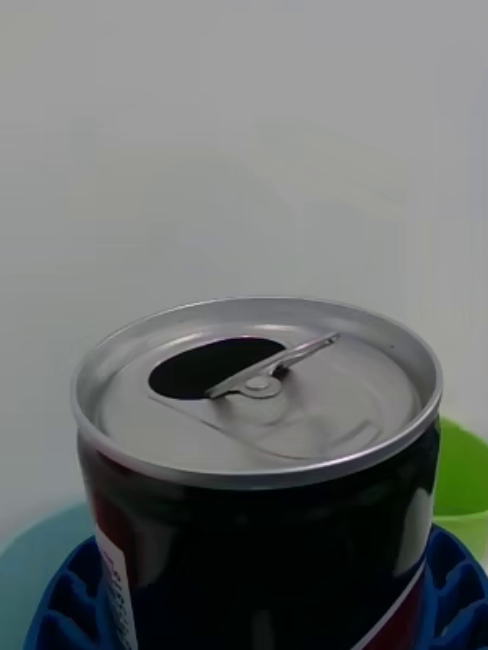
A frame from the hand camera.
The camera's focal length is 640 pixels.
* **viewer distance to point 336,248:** 19.3 inches
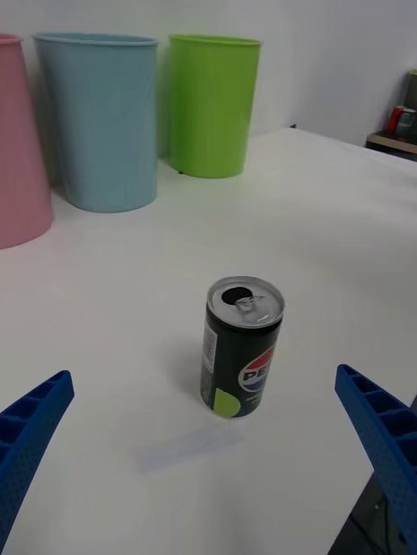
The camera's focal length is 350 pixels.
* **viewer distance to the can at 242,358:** 9.2 inches
